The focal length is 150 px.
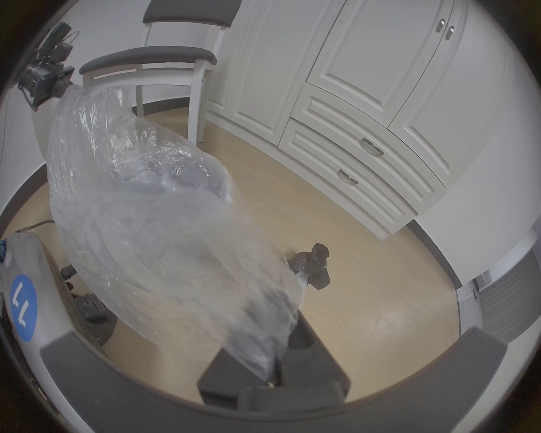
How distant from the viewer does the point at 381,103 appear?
0.395m

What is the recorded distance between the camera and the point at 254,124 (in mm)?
754

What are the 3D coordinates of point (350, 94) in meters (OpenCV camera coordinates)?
(0.323, -0.495, 0.438)

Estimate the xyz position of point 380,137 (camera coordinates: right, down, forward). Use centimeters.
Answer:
(44.9, -32.2, 46.6)

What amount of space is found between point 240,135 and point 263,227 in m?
0.676

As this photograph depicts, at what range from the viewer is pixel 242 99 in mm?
692

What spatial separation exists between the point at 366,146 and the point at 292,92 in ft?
1.367

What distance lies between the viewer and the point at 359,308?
1.409ft

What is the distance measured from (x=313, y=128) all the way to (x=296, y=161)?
203 mm

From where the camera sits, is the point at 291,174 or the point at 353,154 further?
the point at 291,174

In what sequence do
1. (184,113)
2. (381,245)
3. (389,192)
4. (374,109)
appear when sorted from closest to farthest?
(374,109), (389,192), (381,245), (184,113)

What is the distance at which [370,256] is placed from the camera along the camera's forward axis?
0.615m

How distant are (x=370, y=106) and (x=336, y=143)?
223 millimetres

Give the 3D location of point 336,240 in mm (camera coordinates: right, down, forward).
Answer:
(283, 102, 596)

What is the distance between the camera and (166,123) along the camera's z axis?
737 millimetres

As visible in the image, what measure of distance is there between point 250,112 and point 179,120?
0.552 meters

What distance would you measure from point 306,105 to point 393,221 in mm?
710

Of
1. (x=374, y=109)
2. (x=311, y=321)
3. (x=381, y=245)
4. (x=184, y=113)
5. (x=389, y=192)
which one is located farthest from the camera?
(x=184, y=113)

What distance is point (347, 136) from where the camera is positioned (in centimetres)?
54.0

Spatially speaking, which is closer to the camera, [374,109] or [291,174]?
[374,109]

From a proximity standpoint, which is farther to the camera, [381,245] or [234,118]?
[234,118]

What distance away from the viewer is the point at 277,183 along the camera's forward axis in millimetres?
696

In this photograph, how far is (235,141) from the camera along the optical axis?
0.831 metres
